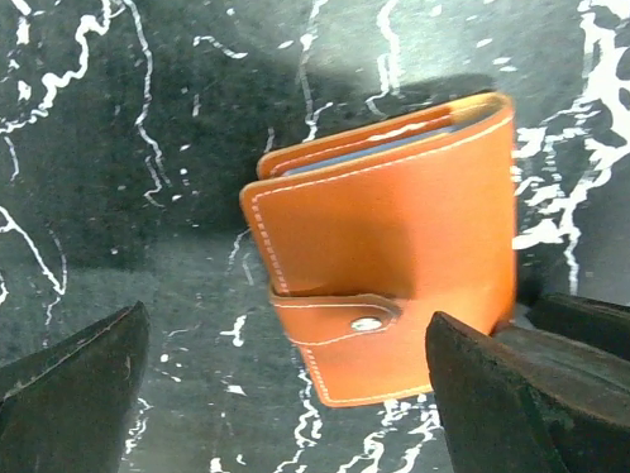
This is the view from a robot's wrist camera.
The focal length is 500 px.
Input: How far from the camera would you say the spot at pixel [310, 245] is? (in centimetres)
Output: Somewhere near 14.3 cm.
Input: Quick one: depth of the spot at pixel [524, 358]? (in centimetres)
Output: Estimated at 10.4 cm.
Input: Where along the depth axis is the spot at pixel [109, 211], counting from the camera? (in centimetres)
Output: That's 14.8 cm.
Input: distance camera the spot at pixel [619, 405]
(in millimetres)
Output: It's roughly 78 mm from the lens.
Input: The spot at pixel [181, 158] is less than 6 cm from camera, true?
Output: no
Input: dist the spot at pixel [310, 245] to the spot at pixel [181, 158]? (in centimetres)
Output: That's roughly 4.5 cm.
